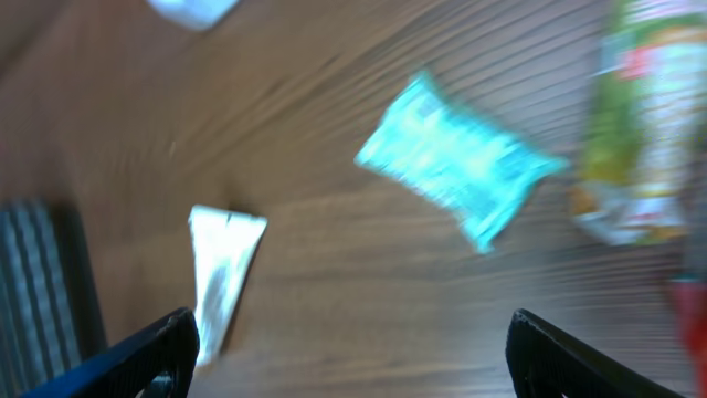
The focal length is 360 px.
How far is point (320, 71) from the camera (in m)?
0.33
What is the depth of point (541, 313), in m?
0.26
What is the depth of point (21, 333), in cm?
51.0
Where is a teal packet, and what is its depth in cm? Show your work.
Position in the image: (435, 148)
Opposite edges: (388, 109), (520, 205)
Apparent span = sqrt((520 - 388)**2 + (205 - 109)**2) = 163 px
Physical span ~ 11.9 cm
Depth = focal length * physical span / apparent span = 360 * 11.9 / 163 = 26.3 cm
